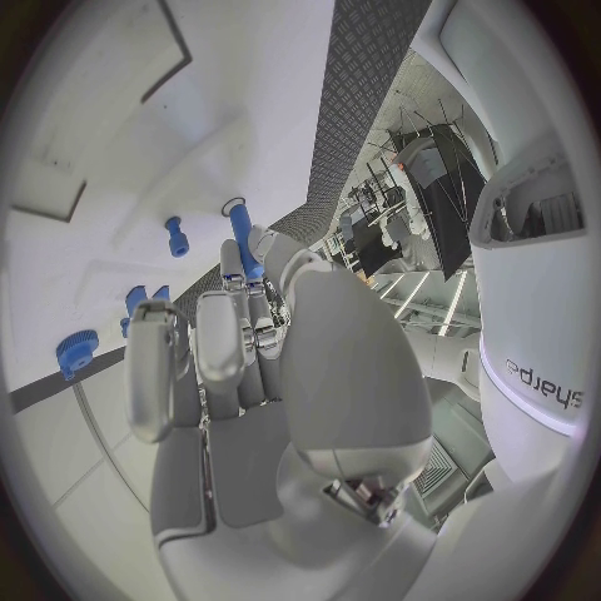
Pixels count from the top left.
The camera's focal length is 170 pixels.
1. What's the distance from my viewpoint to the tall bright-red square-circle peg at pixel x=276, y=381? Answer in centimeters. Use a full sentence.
The camera can't see the tall bright-red square-circle peg from here.
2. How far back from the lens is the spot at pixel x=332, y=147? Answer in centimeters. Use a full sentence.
Seen from the camera, the spot at pixel x=332, y=147 lies at a depth of 13.9 centimetres.
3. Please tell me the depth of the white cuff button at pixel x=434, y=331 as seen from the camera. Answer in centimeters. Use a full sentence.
This image doesn't seem to have a white cuff button in it.
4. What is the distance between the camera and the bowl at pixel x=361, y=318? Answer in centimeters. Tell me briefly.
I can't spot any bowl.
